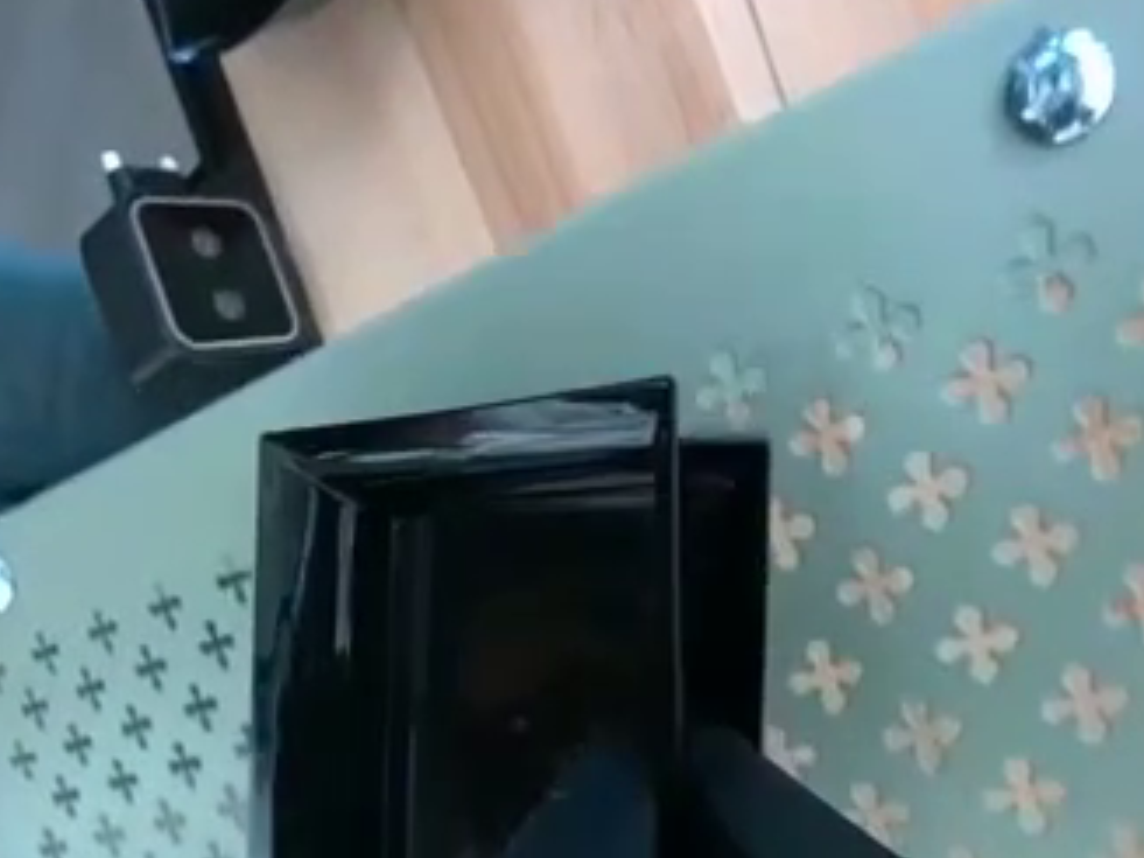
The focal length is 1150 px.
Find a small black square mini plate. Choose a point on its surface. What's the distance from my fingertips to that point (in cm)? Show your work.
Where the fingertips would meet: pixel (692, 786), depth ≈ 10.9 cm
Small black square mini plate: pixel (509, 548), depth ≈ 13.1 cm
Forward = object depth − fingertip depth = 13.1 − 10.9 = 2.2 cm
Right of the fingertips ≈ -1.9 cm
Down from the fingertips ≈ -2.3 cm
Total distance = √(forward² + right² + down²) = √(2.2² + (-1.9)² + (-2.3)²) = 3.7 cm
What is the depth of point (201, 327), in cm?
30.3
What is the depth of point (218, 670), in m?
0.168
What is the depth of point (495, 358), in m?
0.133
